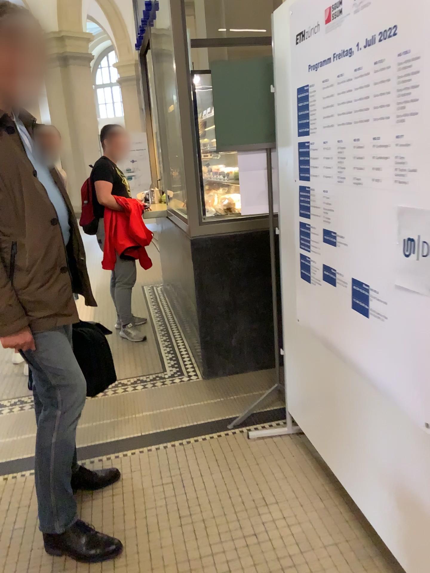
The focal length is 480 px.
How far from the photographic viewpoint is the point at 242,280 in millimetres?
2984

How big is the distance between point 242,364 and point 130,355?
38.9 inches

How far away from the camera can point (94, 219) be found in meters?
3.91

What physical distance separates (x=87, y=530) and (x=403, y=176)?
1654 millimetres

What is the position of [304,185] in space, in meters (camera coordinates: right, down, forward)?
(0.34, -0.38, 1.83)

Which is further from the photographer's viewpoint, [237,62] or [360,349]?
[237,62]

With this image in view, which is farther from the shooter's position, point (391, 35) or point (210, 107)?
point (210, 107)

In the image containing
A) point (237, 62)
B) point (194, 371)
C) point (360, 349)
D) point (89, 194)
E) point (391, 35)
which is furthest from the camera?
point (89, 194)

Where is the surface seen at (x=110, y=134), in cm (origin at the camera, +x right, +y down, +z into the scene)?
(-85, -121, 383)

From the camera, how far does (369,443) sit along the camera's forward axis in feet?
5.14

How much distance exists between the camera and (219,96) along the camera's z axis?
2.26 metres

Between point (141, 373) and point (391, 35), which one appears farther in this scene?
point (141, 373)

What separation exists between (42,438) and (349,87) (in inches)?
61.9

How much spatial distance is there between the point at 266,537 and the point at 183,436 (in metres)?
0.80

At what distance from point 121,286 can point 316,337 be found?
2.32 meters

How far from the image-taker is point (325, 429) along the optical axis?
6.36 ft

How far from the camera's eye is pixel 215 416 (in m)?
2.64

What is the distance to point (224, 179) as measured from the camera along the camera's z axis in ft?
10.9

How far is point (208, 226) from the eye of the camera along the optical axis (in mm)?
2865

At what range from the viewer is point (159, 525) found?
1896 mm

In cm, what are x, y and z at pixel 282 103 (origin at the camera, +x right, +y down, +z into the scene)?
(27, -73, 191)

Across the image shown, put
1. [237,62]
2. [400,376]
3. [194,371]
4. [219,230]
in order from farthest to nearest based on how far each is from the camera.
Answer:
1. [194,371]
2. [219,230]
3. [237,62]
4. [400,376]

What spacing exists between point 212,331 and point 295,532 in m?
1.42
